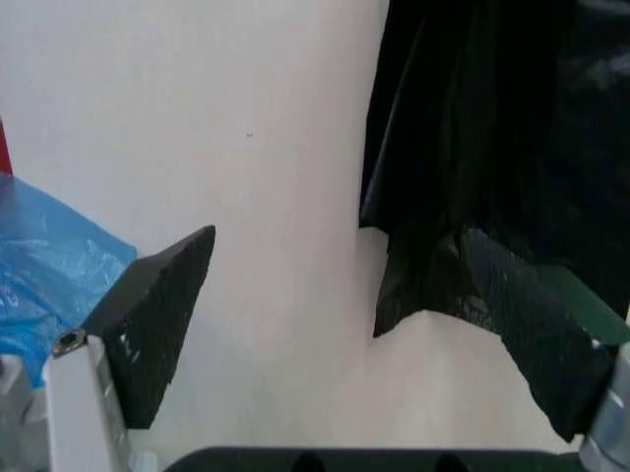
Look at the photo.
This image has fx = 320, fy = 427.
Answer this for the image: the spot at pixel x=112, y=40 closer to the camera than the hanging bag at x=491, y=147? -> yes
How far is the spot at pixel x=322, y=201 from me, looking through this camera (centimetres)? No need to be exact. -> 43 cm
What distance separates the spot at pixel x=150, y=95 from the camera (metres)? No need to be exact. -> 0.37 m
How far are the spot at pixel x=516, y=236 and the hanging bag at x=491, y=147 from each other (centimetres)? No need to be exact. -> 10 cm
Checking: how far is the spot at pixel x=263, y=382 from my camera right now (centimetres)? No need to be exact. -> 49 cm
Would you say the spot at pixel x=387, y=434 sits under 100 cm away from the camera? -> yes
